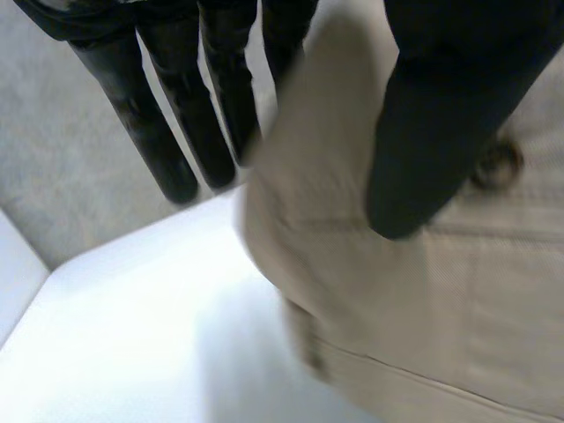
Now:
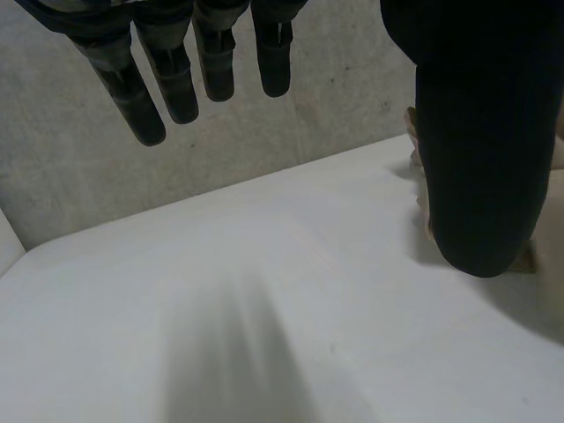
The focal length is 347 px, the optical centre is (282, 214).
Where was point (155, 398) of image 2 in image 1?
out of view
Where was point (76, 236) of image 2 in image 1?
[98, 252]
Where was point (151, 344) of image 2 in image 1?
[201, 388]
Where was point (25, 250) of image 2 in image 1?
[50, 270]
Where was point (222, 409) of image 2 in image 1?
out of view
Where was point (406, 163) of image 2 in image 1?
hidden
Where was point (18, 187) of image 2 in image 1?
[33, 207]
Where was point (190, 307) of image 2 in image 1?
[236, 340]
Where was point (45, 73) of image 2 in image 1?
[43, 86]
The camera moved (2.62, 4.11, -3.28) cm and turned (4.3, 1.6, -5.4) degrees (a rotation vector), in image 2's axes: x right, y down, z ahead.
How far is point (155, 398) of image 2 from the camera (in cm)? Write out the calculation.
Same point in image 1: out of view, so can't triangulate
Depth ≈ 23.8 cm
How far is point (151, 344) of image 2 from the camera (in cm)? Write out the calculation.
Same point in image 1: (201, 388)
Lens distortion: small
Corrected for the turn = (201, 388) rotated by (-4.3, -1.6, 5.4) degrees = (169, 414)
Shift in y = 414 − 344 = 70 px
Pixels from centre = 414 − 214 = 200 px
Depth = (focal length × move down − pixels from centre × move ahead) / shift = (347 × 4.11 − 200 × (-3.28)) / 70 = (1426.17 − (-656)) / 70 = 2082.17 / 70 = 29.7 cm
